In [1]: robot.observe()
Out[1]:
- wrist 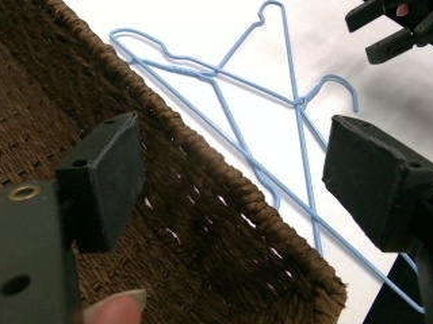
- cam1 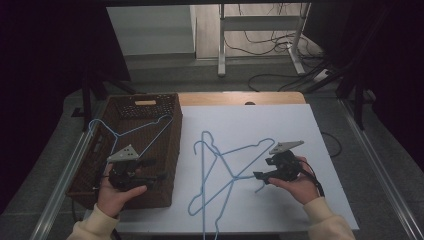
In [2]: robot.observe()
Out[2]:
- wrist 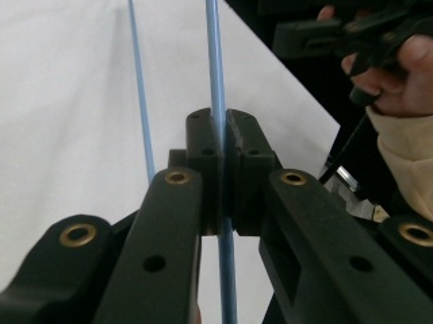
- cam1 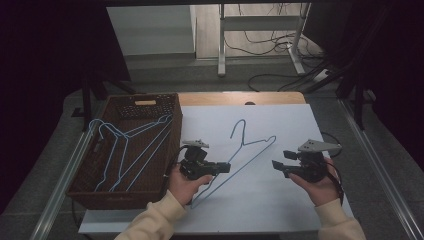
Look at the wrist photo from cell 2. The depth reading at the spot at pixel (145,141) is 246 mm.
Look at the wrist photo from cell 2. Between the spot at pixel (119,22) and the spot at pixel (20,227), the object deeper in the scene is the spot at pixel (119,22).
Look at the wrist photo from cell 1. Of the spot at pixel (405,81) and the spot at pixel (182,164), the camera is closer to the spot at pixel (182,164).
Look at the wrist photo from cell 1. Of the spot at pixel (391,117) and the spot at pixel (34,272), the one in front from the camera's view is the spot at pixel (34,272).
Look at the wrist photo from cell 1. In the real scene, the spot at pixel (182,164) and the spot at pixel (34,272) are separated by 91 mm, point to point.
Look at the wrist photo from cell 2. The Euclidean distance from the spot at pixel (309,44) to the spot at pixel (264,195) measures 149 mm.
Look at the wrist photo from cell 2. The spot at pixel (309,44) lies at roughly 200 mm from the camera.
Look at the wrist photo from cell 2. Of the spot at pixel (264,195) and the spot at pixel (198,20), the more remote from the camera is the spot at pixel (198,20).
